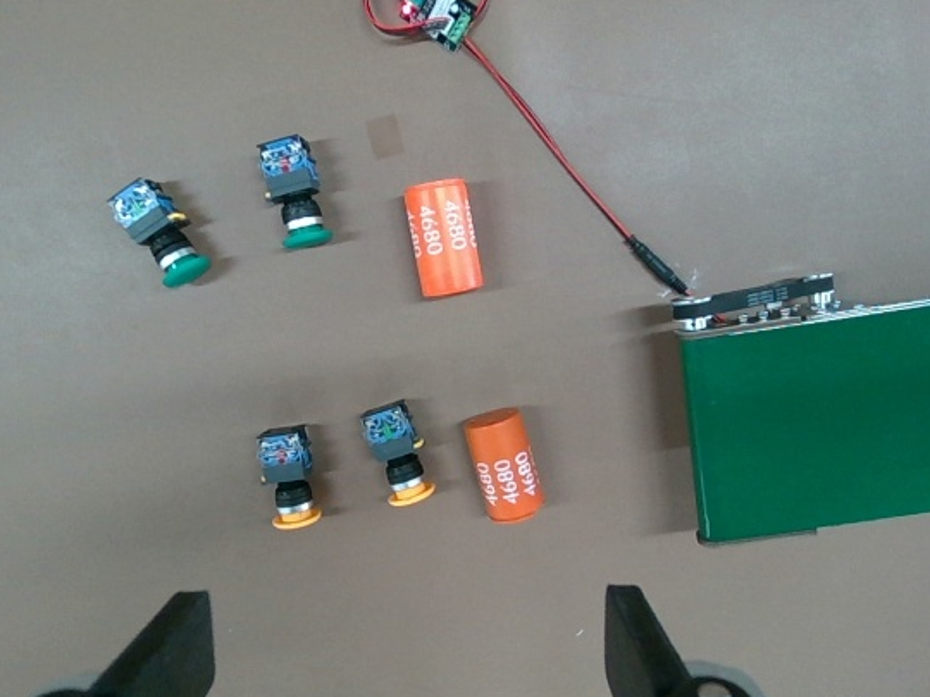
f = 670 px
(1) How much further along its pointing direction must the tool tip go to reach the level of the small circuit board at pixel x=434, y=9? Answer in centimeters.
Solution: 34.3 cm in the pointing direction.
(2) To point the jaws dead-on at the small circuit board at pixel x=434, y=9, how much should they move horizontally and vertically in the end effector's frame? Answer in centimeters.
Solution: It's 0.5 cm left and 28.2 cm up.
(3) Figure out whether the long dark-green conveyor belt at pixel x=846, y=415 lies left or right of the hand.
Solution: From what I can see, right.
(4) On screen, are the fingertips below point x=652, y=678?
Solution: No.
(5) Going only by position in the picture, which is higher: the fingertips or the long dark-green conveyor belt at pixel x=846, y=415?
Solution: The long dark-green conveyor belt at pixel x=846, y=415 is higher in the picture.
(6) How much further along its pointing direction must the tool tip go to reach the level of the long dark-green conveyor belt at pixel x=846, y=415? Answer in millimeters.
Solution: About 293 mm along the axis.
